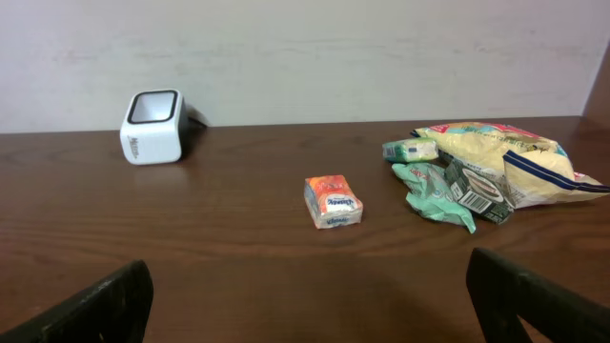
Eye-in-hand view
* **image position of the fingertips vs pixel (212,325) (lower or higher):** higher
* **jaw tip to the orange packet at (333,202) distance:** 26 cm
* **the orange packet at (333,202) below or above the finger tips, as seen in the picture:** above
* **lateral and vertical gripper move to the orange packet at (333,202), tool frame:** right: 3 cm; down: 11 cm
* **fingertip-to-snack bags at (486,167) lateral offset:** right: 23 cm
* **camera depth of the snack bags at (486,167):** 39 cm
